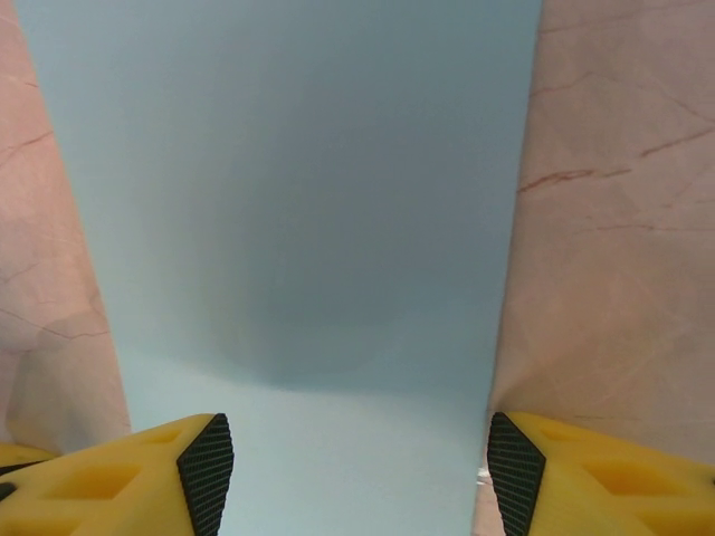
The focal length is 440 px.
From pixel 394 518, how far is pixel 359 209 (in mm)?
83

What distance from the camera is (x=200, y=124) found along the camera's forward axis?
89mm

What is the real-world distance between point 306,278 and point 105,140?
0.055 meters

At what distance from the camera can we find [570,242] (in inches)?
2.94

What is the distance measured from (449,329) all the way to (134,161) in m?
0.078

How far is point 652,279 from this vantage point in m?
0.073

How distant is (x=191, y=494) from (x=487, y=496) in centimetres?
6.7

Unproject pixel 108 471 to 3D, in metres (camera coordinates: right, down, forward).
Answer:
(-0.039, 0.032, 0.069)

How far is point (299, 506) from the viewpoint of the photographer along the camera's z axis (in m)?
0.125

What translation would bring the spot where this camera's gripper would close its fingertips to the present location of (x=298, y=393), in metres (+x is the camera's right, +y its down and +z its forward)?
(-0.015, -0.005, 0.015)

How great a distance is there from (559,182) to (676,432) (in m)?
0.053

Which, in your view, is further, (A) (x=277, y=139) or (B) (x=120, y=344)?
(B) (x=120, y=344)

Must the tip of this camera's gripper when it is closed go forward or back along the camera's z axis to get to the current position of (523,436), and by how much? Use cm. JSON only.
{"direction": "back", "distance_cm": 1.7}

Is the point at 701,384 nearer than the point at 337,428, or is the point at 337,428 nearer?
the point at 701,384

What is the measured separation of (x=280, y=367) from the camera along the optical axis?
107 mm

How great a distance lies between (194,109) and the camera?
88 mm

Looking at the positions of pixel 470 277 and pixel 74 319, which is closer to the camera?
pixel 470 277

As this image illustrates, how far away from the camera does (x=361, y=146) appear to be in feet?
0.263

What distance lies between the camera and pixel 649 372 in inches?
3.10

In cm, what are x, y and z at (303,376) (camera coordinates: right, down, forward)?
(-1.2, 2.6, 10.6)

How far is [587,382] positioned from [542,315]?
0.053 ft

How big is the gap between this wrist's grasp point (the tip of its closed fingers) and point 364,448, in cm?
1.8

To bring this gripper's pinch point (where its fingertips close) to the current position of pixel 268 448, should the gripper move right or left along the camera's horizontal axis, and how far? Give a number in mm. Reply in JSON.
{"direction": "left", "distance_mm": 24}

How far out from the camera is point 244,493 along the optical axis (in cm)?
13.1

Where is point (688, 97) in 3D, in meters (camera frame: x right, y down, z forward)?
(0.048, -0.025, 0.062)
